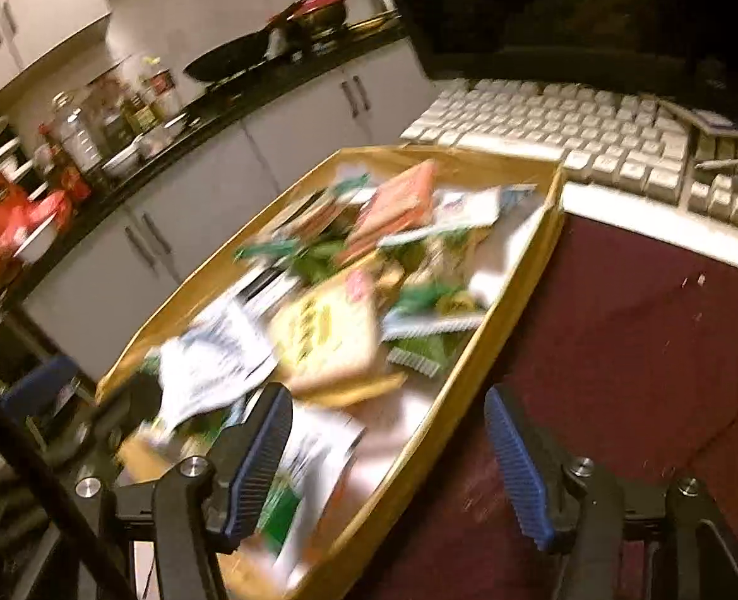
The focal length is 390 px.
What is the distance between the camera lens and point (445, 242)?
7.87 inches

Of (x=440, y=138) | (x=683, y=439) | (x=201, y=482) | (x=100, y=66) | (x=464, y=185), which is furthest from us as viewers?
(x=100, y=66)

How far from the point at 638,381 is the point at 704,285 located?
87 millimetres

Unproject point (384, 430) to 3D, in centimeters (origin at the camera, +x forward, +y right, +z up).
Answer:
(18.9, 0.8, -6.6)

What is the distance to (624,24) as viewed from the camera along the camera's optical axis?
221 millimetres

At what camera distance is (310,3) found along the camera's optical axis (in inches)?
41.51

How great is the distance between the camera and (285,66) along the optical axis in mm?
1078

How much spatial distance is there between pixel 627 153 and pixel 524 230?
0.115 m

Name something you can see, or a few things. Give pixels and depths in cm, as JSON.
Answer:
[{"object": "maroon cloth", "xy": [676, 366], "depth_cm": 15.0}, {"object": "white keyboard", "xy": [613, 139], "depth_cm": 25.1}, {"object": "orange-red biscuit pack", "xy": [399, 202], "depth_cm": 25.0}, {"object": "yellow cracker pack", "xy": [329, 328], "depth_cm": 19.3}, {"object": "gold tray", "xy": [524, 286], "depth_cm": 19.4}]

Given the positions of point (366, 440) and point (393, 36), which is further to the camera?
point (393, 36)

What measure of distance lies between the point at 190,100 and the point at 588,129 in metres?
1.303

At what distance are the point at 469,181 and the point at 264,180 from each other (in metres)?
0.846

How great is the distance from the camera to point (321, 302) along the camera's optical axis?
0.212 m

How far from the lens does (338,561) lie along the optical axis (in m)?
0.118

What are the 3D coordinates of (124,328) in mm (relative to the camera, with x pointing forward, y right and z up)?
(878, -645, -78)

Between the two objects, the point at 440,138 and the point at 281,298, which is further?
the point at 440,138

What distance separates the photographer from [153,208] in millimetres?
842

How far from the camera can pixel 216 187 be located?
936 mm
